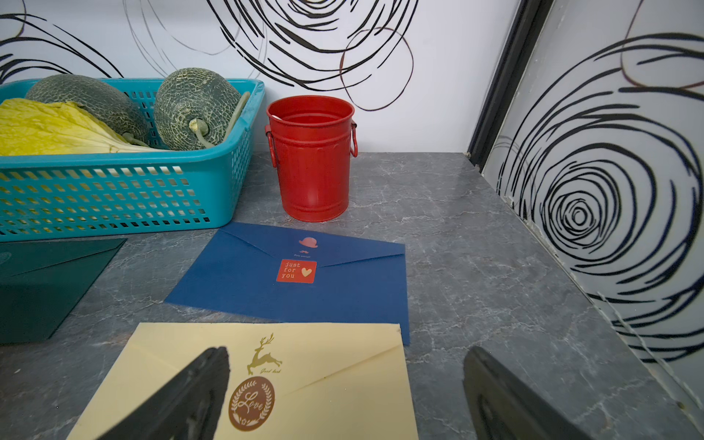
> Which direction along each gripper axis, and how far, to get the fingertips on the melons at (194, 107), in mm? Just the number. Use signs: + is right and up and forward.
[-189, 67, 266]
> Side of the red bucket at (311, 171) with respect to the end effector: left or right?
left
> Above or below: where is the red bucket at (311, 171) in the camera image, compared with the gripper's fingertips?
Above.
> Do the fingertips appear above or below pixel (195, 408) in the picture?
Above.
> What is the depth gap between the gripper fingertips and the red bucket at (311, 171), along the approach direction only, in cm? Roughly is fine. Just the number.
20
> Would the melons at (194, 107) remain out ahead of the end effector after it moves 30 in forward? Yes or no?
No.
